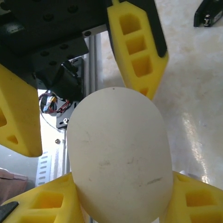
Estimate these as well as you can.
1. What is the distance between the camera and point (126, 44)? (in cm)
Somewhere near 9.7 cm.
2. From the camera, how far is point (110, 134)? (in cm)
Point (110, 134) sits about 6.9 cm away.
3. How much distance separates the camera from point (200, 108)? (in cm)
Somewhere near 30.0 cm.
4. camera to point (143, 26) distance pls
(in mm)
96 mm from the camera.
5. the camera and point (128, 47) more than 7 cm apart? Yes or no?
yes
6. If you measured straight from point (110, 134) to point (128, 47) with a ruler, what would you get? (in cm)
5.4 cm or so.
